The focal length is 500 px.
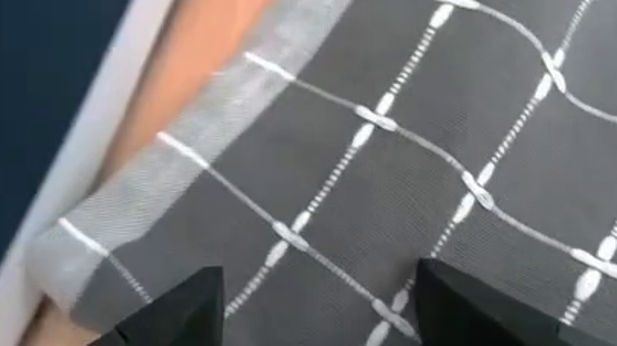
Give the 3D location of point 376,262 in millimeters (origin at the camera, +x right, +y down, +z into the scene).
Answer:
(16, 22, 118)

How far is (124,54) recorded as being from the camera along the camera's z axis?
14.3 centimetres

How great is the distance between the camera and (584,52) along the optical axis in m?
0.135

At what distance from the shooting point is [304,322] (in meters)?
0.114

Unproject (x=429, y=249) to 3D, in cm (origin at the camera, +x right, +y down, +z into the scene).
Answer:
(2.9, 1.8, 11.8)

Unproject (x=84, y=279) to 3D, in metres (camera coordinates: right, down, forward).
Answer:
(-0.057, 0.027, 0.121)

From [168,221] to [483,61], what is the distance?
9.2 centimetres

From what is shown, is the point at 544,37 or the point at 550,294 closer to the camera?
the point at 550,294

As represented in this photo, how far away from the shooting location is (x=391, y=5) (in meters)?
0.146

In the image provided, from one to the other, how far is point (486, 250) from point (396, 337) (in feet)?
0.096

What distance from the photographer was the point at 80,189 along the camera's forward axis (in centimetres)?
13.6

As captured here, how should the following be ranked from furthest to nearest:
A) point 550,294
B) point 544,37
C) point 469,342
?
point 544,37 → point 550,294 → point 469,342

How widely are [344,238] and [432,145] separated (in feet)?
0.106

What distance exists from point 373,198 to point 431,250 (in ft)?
0.061

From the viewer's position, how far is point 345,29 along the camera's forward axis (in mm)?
147

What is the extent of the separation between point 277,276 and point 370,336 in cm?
2.6

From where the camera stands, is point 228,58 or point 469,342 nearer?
point 469,342

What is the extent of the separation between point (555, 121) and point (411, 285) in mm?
56

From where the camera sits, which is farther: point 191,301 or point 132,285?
point 132,285

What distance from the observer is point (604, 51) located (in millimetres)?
135

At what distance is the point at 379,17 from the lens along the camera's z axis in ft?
0.478

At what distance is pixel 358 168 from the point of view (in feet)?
0.419

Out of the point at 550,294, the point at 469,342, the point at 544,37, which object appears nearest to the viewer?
the point at 469,342
